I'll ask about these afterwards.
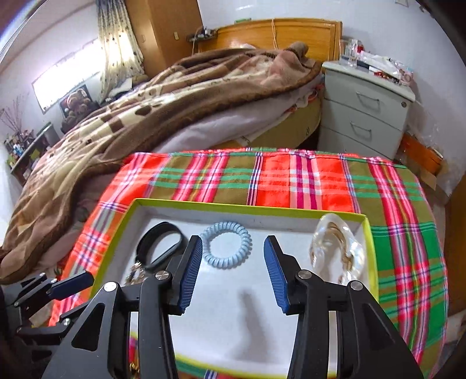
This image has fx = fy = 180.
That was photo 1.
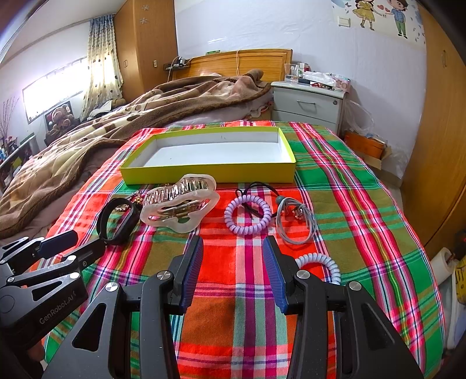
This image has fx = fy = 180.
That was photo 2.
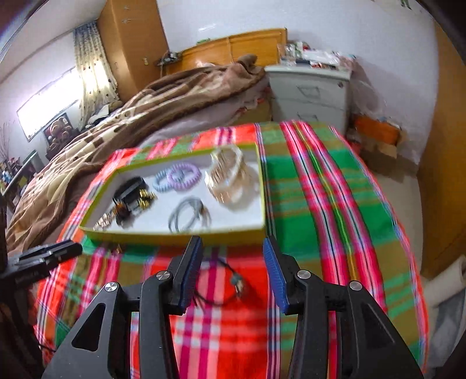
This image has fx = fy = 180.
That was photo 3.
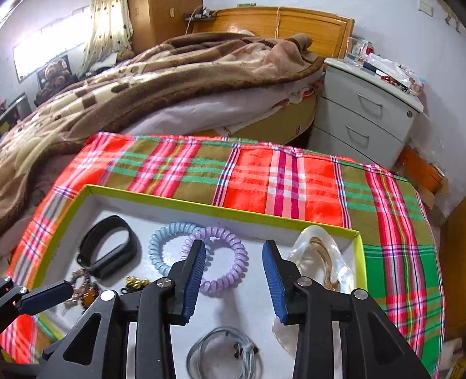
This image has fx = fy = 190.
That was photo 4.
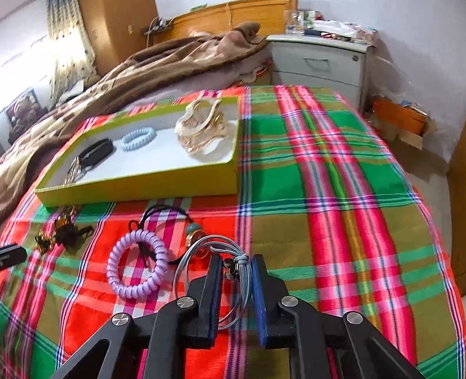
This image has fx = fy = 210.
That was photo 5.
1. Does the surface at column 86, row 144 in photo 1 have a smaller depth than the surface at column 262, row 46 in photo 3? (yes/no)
yes
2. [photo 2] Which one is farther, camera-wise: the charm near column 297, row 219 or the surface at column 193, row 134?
the surface at column 193, row 134
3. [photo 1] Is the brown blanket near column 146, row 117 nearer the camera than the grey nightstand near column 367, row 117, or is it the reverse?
the brown blanket
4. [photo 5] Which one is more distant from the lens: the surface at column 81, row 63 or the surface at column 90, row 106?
the surface at column 81, row 63
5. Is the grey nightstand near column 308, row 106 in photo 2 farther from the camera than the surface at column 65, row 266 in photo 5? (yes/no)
yes
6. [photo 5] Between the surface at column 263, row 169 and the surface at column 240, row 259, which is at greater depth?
the surface at column 263, row 169
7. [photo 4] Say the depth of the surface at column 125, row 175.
approx. 21.6cm
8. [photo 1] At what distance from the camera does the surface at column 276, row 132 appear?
approx. 58.8cm
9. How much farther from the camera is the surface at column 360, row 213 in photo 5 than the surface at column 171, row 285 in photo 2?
7.1cm
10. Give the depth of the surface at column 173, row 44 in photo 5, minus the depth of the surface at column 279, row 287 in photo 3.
107.0cm
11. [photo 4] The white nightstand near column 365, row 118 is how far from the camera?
approx. 54.7cm
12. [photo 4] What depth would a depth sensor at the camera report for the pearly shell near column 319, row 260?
approx. 12.1cm
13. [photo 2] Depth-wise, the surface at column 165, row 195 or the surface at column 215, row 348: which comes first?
the surface at column 215, row 348
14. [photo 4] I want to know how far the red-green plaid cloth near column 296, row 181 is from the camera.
approx. 20.5cm
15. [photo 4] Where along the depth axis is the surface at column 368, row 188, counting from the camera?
approx. 20.2cm
